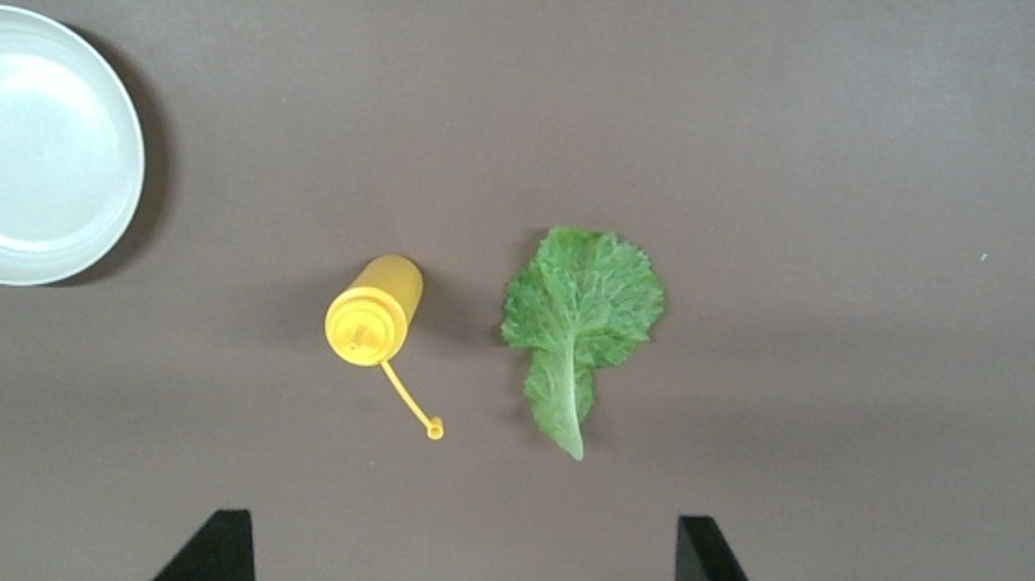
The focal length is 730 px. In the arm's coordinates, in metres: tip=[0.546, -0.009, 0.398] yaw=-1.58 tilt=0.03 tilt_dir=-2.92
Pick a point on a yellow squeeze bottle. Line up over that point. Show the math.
Yellow squeeze bottle: pixel (370, 316)
Where the gripper would land: (496, 273)
Gap right in the image ≈ -0.069 m
Gap up in the image ≈ -0.002 m
Image right, in the arm's axes = (cos(yaw), sin(yaw)) = (cos(-1.58), sin(-1.58)) = (-0.009, -1.000)
Image up, in the arm's axes = (-sin(yaw), cos(yaw)) = (1.000, -0.009)
Move = gap right × image right + gap up × image up = -0.069 × (-0.009, -1.000) + (-0.002) × (1.000, -0.009) = (-0.001, 0.069) m
New position = tip + move = (0.546, -0.009) + (-0.001, 0.069) = (0.545, 0.060) m
Distance to move = √((-0.001)² + 0.069²) = 0.069 m
Already lined up (within 0.02 m)? 0.069 ≥ 0.02, so no
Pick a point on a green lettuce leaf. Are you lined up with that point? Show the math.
Green lettuce leaf: pixel (585, 301)
Where the gripper would land: (496, 273)
Gap right in the image ≈ 0.067 m
Gap up in the image ≈ -0.020 m
Image right, in the arm's axes = (cos(yaw), sin(yaw)) = (cos(-1.58), sin(-1.58)) = (-0.009, -1.000)
Image up, in the arm's axes = (-sin(yaw), cos(yaw)) = (1.000, -0.009)
Move = gap right × image right + gap up × image up = 0.067 × (-0.009, -1.000) + (-0.020) × (1.000, -0.009) = (-0.021, -0.067) m
New position = tip + move = (0.546, -0.009) + (-0.021, -0.067) = (0.525, -0.076) m
Distance to move = √((-0.021)² + (-0.067)²) = 0.070 m
Lined up (within 0.02 m)? 0.070 ≥ 0.02, so no
